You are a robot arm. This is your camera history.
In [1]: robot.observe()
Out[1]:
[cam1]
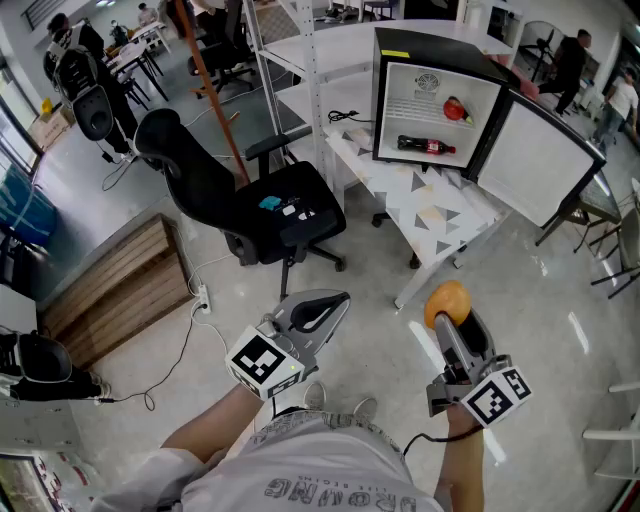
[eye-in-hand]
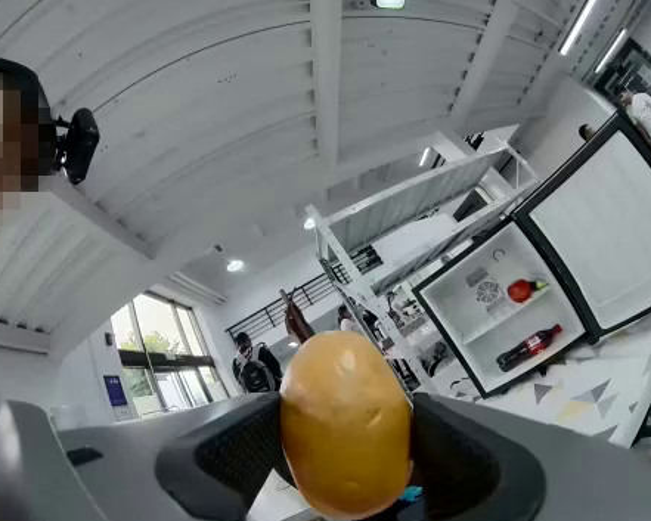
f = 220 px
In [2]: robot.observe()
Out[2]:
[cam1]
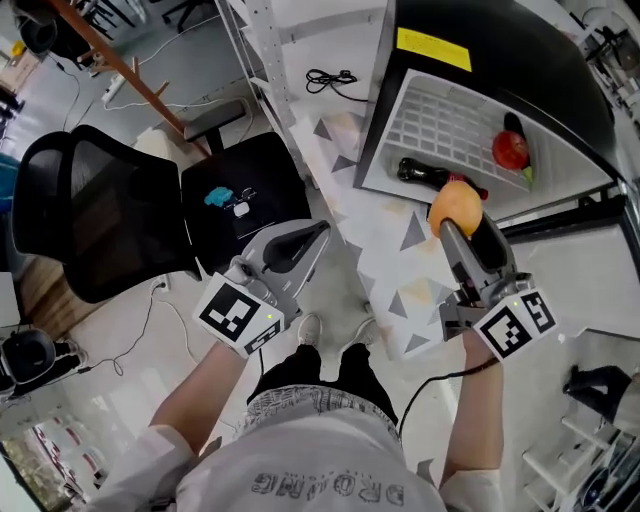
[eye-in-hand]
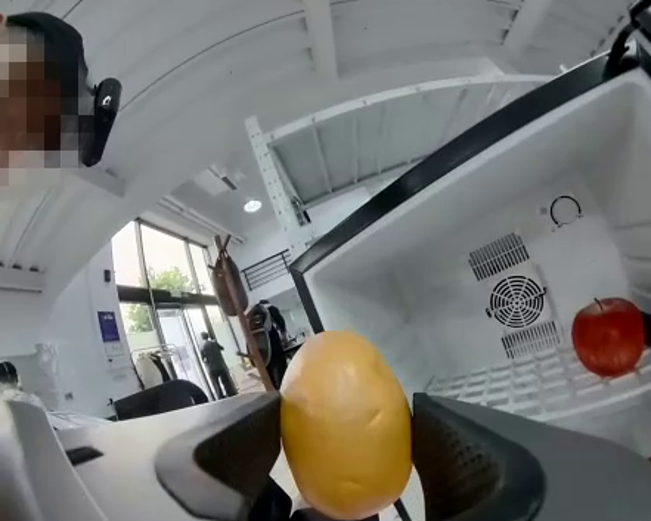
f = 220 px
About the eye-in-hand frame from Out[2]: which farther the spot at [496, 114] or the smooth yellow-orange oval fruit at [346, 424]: The spot at [496, 114].
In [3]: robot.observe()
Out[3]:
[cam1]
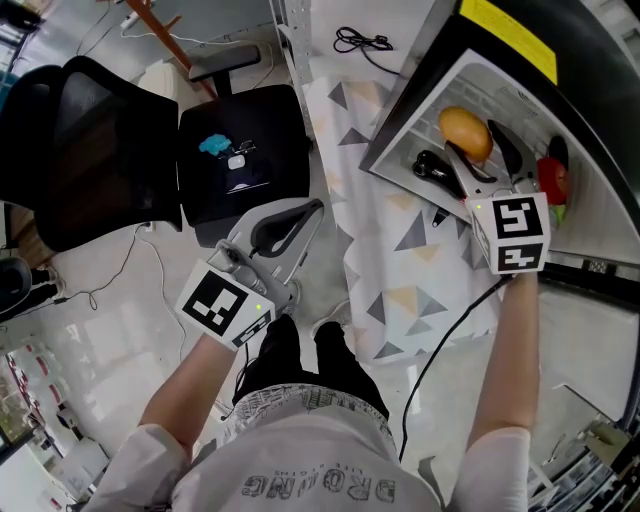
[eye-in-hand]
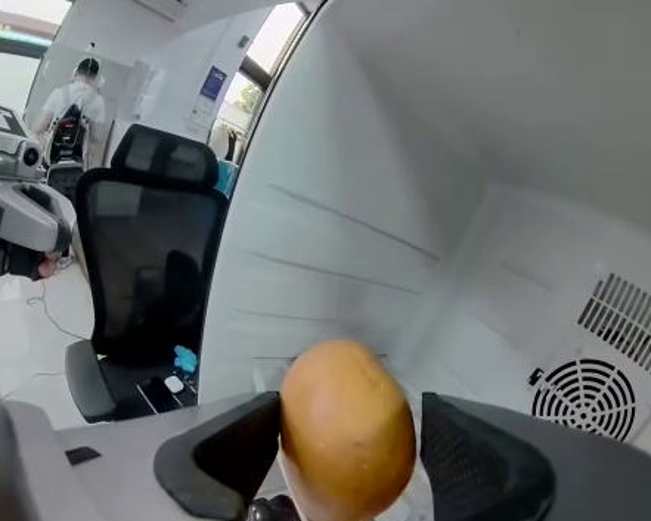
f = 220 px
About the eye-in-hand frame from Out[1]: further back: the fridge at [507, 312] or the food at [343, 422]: The fridge.
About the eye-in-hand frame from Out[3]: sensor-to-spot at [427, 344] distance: 0.21 m.
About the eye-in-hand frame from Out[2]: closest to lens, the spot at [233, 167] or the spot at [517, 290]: The spot at [517, 290].
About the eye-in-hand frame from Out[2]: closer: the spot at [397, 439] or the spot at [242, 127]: The spot at [397, 439].
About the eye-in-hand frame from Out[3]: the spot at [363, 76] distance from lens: 0.11 m.
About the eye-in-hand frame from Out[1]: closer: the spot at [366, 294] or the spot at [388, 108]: The spot at [366, 294].
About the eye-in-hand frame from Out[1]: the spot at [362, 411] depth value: 0.08 m.
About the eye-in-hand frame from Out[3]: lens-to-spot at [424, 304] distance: 0.22 m.
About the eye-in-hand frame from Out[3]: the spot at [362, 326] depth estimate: 0.20 m.
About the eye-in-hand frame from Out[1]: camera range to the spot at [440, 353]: 1.55 m.
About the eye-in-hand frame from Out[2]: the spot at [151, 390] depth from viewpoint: 0.58 m.
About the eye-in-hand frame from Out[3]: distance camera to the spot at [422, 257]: 0.19 m.
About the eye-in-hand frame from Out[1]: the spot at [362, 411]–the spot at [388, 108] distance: 2.59 m.
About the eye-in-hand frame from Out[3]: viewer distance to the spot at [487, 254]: 0.18 m.
